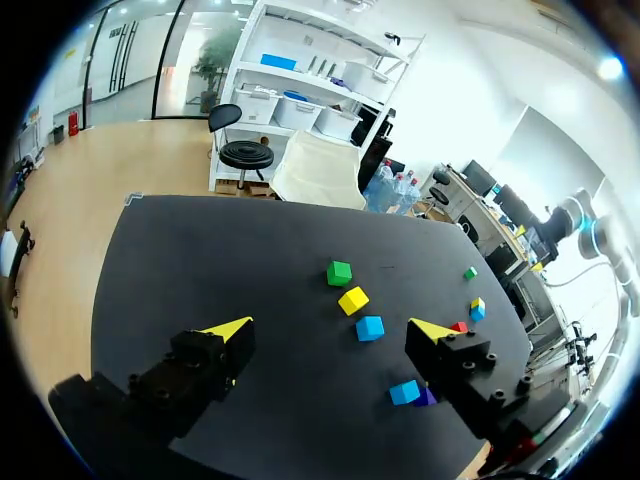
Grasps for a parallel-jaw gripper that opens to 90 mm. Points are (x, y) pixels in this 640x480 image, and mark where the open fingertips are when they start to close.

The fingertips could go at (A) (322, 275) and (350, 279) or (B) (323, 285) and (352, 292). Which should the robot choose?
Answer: A

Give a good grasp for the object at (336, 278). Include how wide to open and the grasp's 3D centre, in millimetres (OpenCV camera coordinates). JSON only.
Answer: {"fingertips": [[321, 268], [350, 286]], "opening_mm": 59, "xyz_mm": [11, 57, 356]}

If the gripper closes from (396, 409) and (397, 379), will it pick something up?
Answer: Yes

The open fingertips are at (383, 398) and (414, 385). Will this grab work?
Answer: Yes

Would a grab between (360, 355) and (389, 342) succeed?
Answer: No

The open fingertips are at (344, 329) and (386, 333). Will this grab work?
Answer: Yes

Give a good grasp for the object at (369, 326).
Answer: [[362, 313], [370, 349]]

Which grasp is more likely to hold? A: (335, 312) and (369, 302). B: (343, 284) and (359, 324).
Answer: A

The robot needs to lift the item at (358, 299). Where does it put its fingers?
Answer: [[338, 293], [361, 315]]

